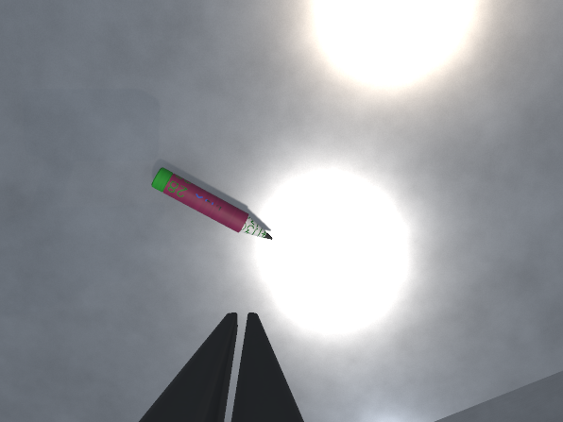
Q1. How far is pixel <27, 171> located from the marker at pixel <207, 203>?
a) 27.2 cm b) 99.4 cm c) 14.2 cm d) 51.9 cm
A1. c

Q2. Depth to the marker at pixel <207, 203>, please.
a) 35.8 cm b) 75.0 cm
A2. a

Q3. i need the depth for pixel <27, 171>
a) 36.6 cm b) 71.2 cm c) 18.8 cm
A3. a

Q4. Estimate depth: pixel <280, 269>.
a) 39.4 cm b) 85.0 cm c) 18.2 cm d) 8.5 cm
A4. a

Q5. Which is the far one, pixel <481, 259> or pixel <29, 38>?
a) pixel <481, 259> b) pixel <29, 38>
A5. a

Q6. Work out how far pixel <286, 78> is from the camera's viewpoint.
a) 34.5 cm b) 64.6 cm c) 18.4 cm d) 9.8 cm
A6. a

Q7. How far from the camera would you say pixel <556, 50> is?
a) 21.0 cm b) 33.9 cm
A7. b

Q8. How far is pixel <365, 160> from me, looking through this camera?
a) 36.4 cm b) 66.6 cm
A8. a

